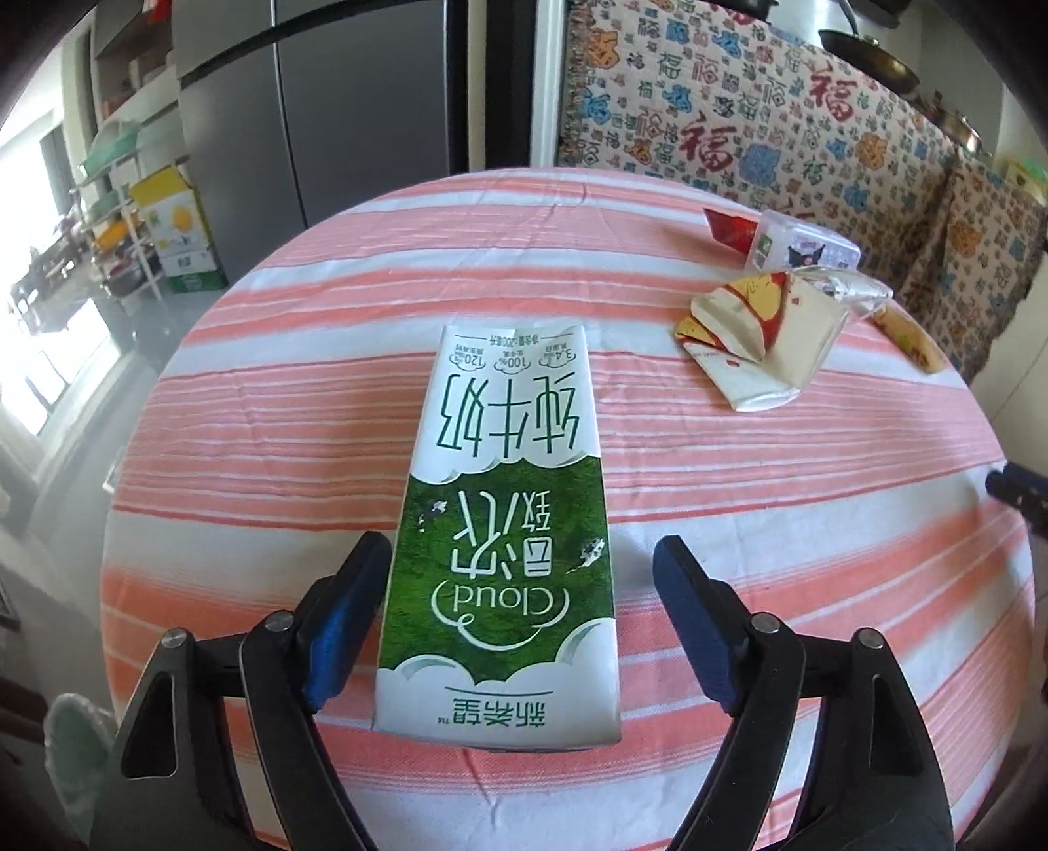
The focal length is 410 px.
Prompt: Check whether the green-and-white milk carton near x=500, y=651 measures more than 0.98 inches from side to side. Reply YES or NO.
Response: YES.

Prompt: From the pink-and-white striped cloth near x=845, y=509, how far is the green-and-white milk carton near x=500, y=651, in inches? Number only.
Response: 6.4

